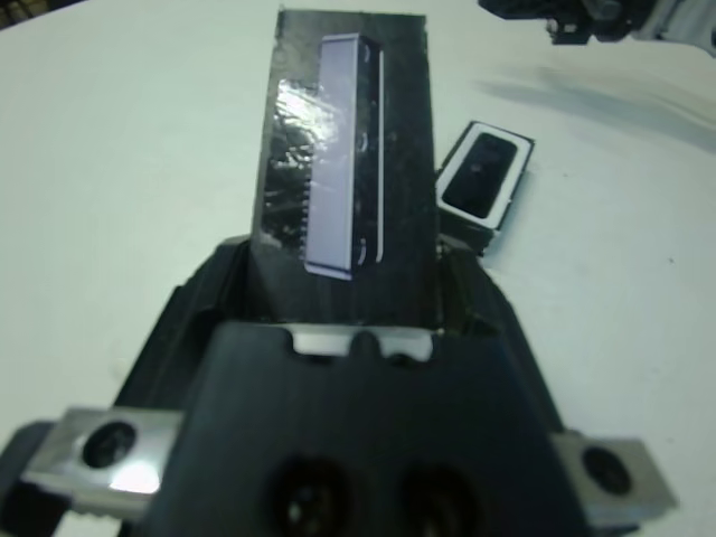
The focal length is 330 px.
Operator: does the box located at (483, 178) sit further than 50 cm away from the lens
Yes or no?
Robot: no
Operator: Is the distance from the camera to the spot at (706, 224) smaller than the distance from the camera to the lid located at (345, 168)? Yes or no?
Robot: no
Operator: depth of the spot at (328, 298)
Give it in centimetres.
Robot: about 9.6 cm
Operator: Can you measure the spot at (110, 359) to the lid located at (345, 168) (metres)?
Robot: about 0.150 m
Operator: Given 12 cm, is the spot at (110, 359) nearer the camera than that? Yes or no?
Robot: no
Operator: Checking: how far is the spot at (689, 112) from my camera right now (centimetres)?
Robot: about 35.0 cm
